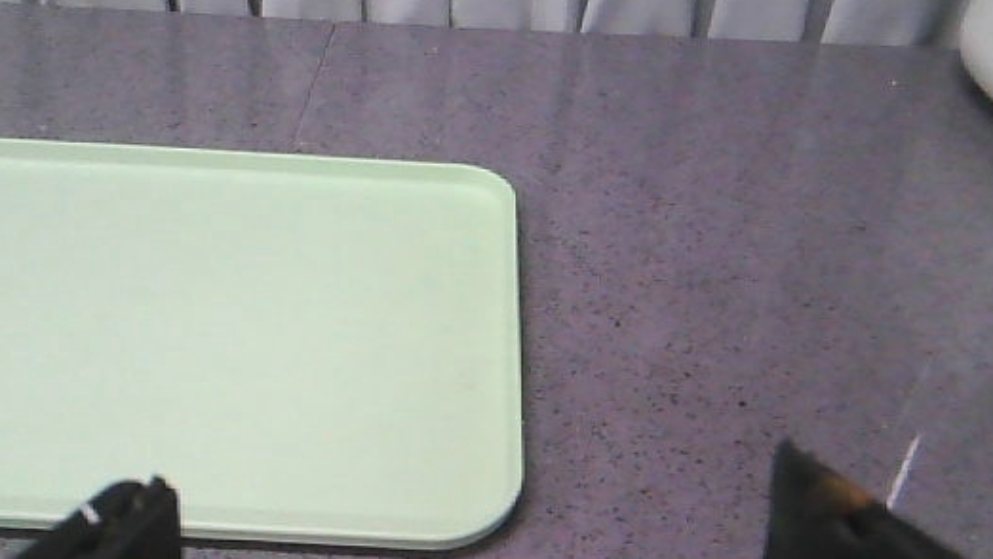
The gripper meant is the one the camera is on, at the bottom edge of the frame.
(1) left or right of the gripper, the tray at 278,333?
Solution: left
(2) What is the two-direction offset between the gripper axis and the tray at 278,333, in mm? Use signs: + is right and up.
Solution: -84, -102
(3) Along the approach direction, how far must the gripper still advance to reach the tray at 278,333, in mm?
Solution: 298
